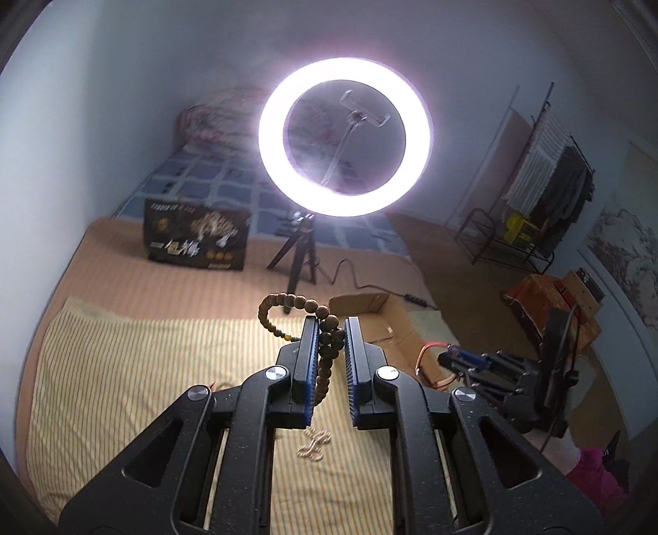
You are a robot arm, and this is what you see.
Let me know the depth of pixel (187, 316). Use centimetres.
Approximately 41.6 cm.

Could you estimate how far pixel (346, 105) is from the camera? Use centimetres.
Approximately 30.7 cm.

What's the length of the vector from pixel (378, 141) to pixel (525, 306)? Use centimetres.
Approximately 156.4 cm.

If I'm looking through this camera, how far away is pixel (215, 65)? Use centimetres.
Approximately 101.1 cm.

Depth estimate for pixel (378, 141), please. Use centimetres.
Approximately 162.8 cm.

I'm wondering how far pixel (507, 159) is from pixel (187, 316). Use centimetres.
Approximately 259.9 cm.

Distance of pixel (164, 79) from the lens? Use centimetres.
Approximately 58.9 cm.

